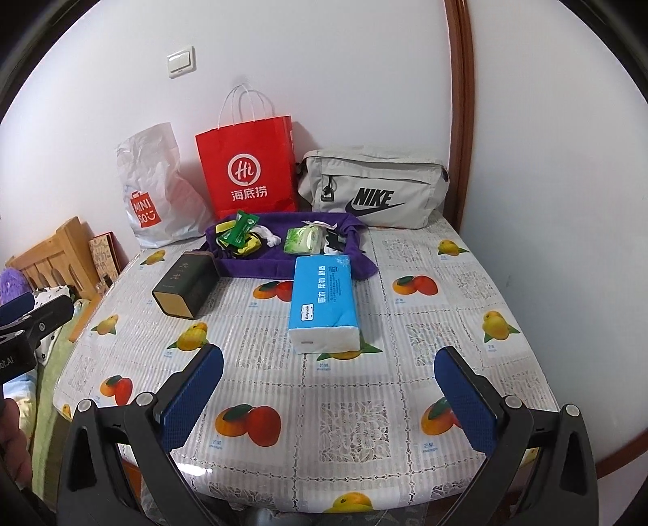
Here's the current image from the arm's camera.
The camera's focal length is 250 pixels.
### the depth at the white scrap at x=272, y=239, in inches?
20.9 inches.

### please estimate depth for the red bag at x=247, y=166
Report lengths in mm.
549 millimetres.

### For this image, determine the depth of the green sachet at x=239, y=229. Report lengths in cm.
51.0 centimetres.

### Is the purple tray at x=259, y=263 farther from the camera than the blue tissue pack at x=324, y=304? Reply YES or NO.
YES.

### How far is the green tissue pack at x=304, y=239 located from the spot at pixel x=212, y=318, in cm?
22.7 centimetres.

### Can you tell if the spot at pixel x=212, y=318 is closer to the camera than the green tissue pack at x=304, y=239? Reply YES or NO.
YES.

